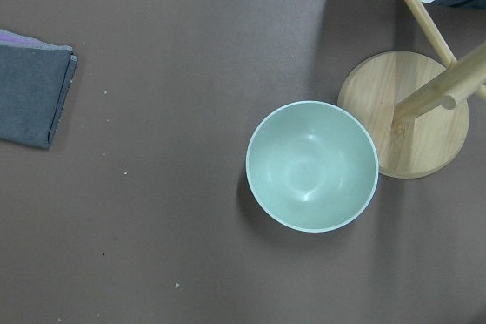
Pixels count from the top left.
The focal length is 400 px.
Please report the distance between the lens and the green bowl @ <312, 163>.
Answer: The camera is 45.0 centimetres from the green bowl @ <312, 163>.
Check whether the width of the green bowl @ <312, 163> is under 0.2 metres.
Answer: yes
